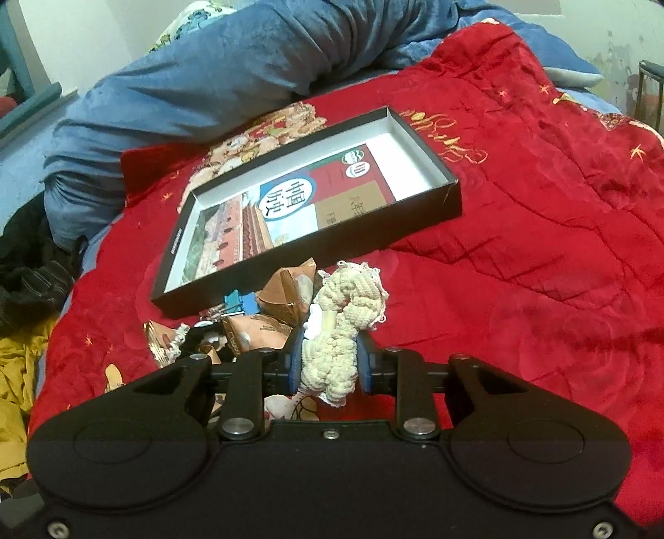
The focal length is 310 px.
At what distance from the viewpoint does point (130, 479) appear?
0.112 feet

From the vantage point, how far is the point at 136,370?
0.27 metres

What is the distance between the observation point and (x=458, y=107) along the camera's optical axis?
398 millimetres

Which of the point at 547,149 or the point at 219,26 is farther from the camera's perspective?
the point at 219,26

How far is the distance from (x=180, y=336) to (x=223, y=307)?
7.6 cm

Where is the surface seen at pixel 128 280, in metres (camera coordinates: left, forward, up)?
(0.299, 0.387, -0.028)

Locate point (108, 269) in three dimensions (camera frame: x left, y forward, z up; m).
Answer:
(0.389, 0.438, -0.014)

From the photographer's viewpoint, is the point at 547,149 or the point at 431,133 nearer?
the point at 547,149

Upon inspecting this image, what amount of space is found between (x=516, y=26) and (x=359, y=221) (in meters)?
0.64

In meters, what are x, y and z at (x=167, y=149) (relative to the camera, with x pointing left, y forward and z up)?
(0.368, 0.596, 0.255)

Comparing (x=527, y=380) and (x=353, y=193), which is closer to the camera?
(x=527, y=380)

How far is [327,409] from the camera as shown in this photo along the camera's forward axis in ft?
0.59

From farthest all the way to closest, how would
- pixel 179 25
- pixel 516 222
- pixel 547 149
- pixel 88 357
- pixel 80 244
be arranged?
pixel 179 25, pixel 80 244, pixel 88 357, pixel 547 149, pixel 516 222

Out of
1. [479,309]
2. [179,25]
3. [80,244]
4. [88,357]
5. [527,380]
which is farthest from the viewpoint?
[179,25]

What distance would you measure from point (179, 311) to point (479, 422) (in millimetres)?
313

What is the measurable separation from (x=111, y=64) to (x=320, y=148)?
1.30m

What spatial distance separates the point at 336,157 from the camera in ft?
1.30

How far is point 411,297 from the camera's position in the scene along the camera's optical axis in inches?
8.87

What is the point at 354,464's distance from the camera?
0.05 meters

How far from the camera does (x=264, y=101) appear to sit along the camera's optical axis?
0.61 meters

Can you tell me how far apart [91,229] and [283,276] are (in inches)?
27.91

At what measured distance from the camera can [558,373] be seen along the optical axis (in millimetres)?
142

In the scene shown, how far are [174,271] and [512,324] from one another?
1.154 ft
